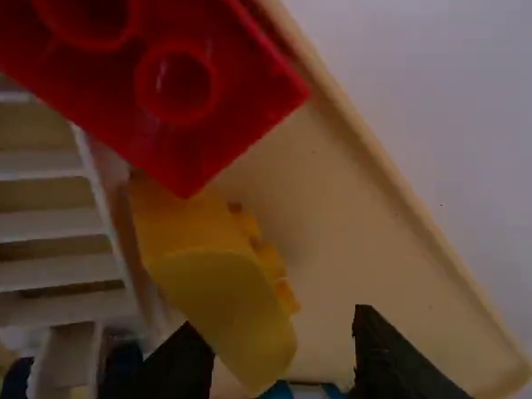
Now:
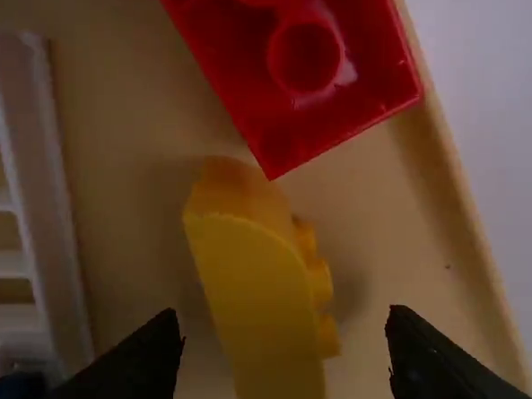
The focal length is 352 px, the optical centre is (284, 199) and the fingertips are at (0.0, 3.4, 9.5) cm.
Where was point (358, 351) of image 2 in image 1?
[313, 288]
